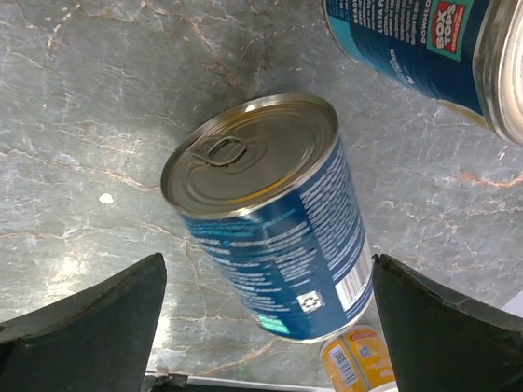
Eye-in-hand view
**What's the spacing between the jaw tips and the small orange can near (356,359)? [meters] Digits only.**
0.233

**Lateral shift needed to align the end effector with the blue-labelled metal can near (490,58)? [meters]**
right: 0.061

**How far left or right of the fingertips is the silver-topped cylindrical can near (258,184)? [meters]**
left: 0.003

